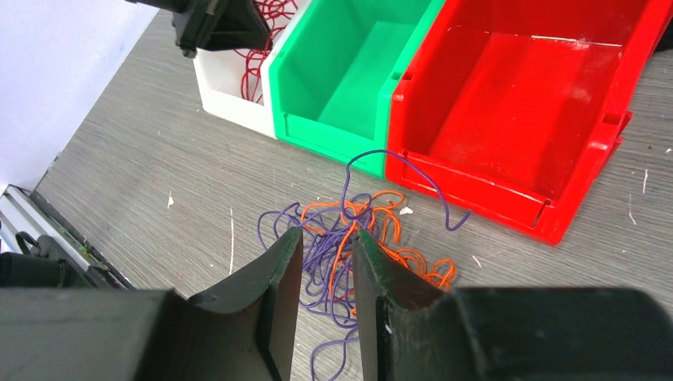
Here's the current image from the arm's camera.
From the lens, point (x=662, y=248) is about 7.8 inches away.
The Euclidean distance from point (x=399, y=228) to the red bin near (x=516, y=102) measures 5.4 inches.
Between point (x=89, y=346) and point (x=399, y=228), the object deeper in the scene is point (x=399, y=228).
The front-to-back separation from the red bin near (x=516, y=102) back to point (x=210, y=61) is 3.8 inches.
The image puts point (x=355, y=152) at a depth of 10.6 inches.
